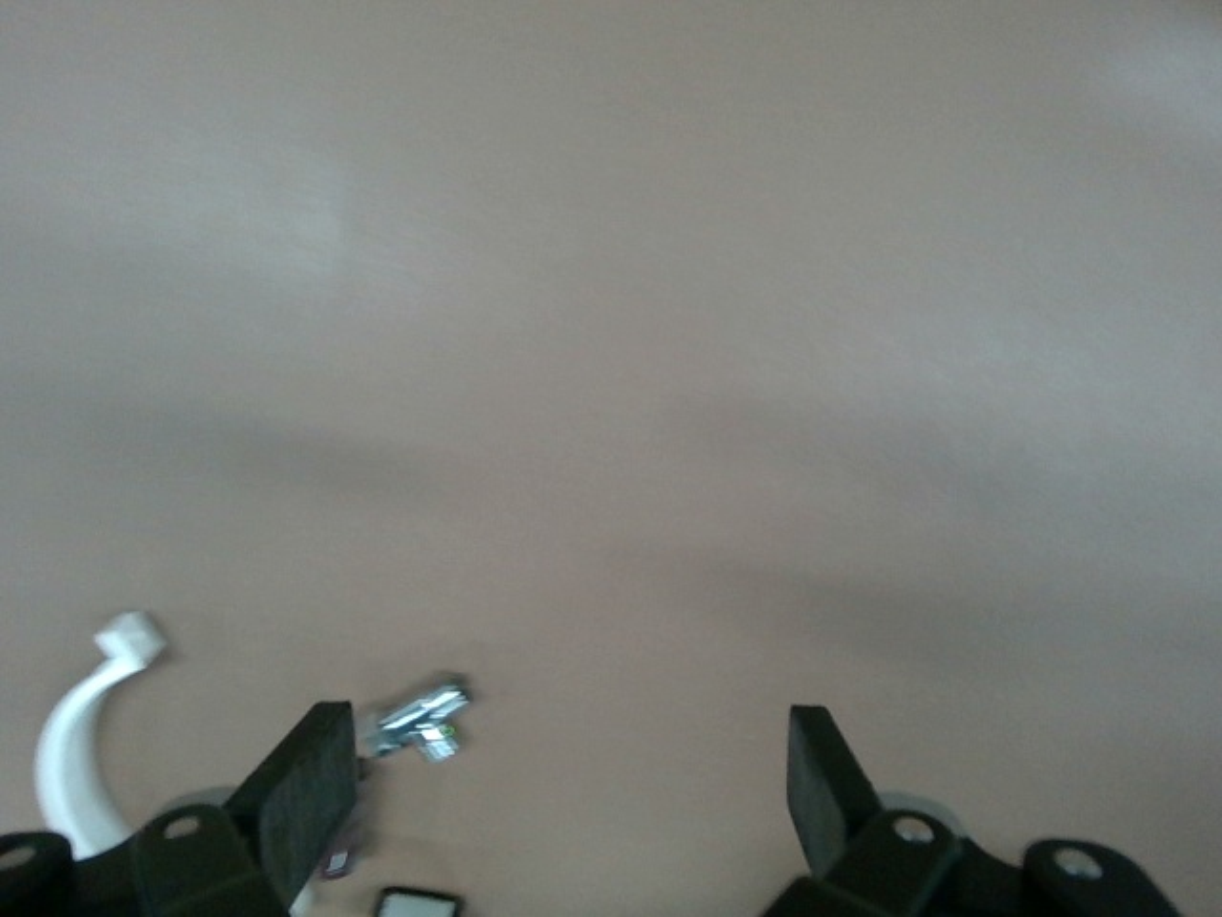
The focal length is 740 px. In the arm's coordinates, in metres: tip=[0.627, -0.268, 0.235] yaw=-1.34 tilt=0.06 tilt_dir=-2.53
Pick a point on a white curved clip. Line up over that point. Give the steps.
White curved clip: pixel (79, 807)
Going straight down, the gripper lands at: (587, 516)
Offset right in the picture ≈ -0.291 m
Offset up in the picture ≈ -0.160 m
Picture right, in the arm's axes = (cos(yaw), sin(yaw)) = (cos(-1.34), sin(-1.34)) = (0.229, -0.973)
Picture up, in the arm's axes = (-sin(yaw), cos(yaw)) = (0.973, 0.229)
Move = offset right × picture right + offset up × picture up = -0.291 × (0.229, -0.973) + (-0.160) × (0.973, 0.229) = (-0.222, 0.247) m
Target = tip + move = (0.627, -0.268) + (-0.222, 0.247) = (0.405, -0.021) m
Length of the move = √((-0.222)² + 0.247²) = 0.332 m
Lined up before moving (within 0.02 m)? 0.332 ≥ 0.02, so no
